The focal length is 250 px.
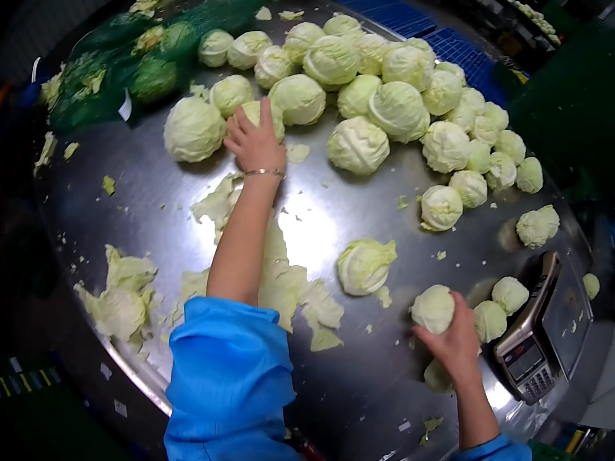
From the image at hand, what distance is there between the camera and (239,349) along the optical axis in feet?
0.534

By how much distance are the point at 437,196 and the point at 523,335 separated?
393 mm

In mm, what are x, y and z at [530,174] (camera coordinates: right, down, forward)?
(600, -148, 460)

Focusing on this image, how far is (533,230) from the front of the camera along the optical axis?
441 millimetres

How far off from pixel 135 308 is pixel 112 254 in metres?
0.122

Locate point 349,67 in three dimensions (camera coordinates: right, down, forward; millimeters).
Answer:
(71, -294, 377)

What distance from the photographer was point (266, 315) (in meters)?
0.226

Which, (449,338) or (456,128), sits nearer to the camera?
(449,338)

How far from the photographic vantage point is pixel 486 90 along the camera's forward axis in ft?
5.236

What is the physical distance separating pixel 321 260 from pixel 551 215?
0.646 metres

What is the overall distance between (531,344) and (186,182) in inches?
33.29

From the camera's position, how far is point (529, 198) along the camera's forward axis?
536 millimetres

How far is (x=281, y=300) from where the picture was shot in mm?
402

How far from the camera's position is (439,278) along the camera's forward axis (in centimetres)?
45.3

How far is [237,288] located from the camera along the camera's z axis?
0.809ft

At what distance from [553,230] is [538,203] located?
0.137 metres

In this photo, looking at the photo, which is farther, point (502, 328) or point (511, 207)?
point (511, 207)

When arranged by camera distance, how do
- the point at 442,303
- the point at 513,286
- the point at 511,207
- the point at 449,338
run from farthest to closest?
the point at 511,207 > the point at 513,286 > the point at 442,303 > the point at 449,338

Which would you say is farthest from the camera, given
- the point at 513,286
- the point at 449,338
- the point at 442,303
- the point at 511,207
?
the point at 511,207

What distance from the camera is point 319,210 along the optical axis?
45.4cm

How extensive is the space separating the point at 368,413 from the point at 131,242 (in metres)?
0.575

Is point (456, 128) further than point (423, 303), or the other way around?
point (456, 128)

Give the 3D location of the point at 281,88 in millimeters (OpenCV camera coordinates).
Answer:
(-53, -261, 407)
